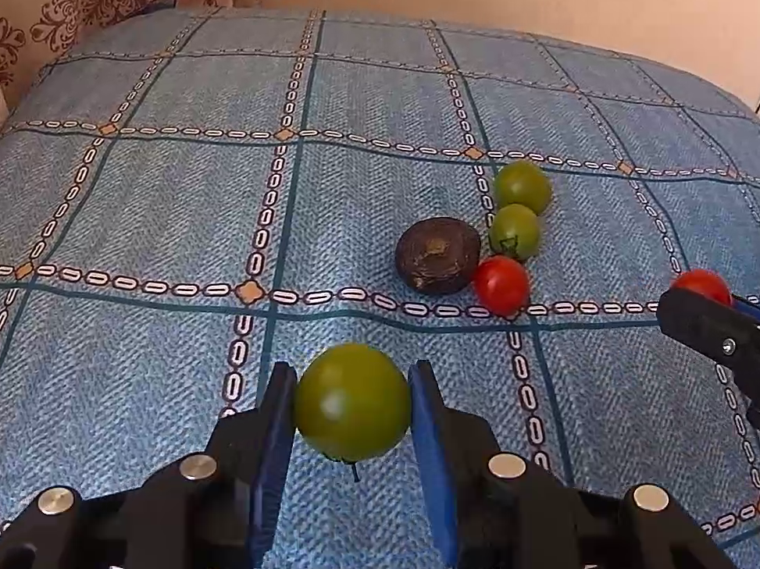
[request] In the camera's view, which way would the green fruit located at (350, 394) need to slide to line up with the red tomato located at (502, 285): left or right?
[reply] right
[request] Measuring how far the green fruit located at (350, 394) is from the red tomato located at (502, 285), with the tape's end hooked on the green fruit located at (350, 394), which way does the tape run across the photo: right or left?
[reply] right
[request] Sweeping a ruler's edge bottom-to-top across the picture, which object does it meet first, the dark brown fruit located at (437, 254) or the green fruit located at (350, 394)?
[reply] the green fruit
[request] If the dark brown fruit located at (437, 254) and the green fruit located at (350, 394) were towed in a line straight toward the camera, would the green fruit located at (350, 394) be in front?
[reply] yes
